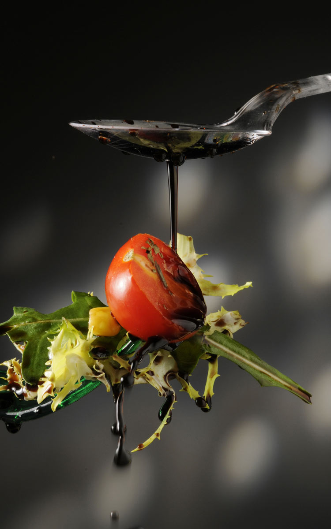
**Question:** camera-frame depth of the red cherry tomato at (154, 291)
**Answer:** 221 mm.

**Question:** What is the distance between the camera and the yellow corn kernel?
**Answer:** 228 mm.

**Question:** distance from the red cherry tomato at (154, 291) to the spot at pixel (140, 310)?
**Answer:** 6 mm.

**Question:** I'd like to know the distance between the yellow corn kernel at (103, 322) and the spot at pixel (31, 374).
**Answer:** 28 mm.

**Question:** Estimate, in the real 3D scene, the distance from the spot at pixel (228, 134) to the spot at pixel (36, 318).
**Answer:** 77 mm.

